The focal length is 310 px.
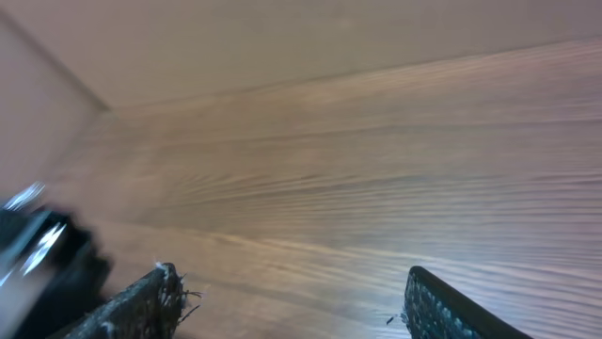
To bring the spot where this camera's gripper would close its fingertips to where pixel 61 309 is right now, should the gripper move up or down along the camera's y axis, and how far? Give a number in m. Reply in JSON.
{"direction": "down", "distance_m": 0.022}

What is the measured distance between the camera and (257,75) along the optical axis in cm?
70.8

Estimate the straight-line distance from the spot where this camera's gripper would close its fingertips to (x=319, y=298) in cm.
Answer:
32.7

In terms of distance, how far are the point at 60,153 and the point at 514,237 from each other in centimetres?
114.0

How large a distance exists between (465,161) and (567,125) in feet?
0.44

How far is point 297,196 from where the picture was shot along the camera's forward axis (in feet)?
1.65

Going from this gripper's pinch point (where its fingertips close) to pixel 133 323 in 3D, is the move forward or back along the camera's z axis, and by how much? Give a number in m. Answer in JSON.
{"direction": "back", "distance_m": 0.030}

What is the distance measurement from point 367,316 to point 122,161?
69.8 cm

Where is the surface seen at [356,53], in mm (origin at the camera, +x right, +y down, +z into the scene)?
(113, -225, 597)

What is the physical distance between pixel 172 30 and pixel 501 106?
65.3 cm

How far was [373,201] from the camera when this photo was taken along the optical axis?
444mm

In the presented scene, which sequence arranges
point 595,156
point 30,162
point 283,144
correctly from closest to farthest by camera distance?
point 595,156
point 283,144
point 30,162

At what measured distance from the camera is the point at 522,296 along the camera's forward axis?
316mm

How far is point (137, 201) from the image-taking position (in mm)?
652

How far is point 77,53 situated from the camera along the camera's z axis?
0.80 m

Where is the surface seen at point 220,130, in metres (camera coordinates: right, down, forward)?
(-0.176, -0.085, 0.691)

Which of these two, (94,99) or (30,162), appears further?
(94,99)

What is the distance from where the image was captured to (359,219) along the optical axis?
435 millimetres

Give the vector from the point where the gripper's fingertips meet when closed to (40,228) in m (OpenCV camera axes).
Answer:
(-0.114, -0.008, 0.040)

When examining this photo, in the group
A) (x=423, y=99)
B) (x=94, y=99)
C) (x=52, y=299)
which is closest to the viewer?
(x=52, y=299)

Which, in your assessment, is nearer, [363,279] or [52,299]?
[52,299]

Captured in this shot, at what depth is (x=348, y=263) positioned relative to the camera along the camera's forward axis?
405 mm

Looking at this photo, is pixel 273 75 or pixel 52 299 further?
pixel 273 75

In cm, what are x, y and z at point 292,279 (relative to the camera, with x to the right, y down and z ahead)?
(-0.9, 15.3, 42.1)

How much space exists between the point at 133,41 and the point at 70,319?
759 millimetres

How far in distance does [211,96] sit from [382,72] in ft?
1.44

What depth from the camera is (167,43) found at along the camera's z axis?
27.47 inches
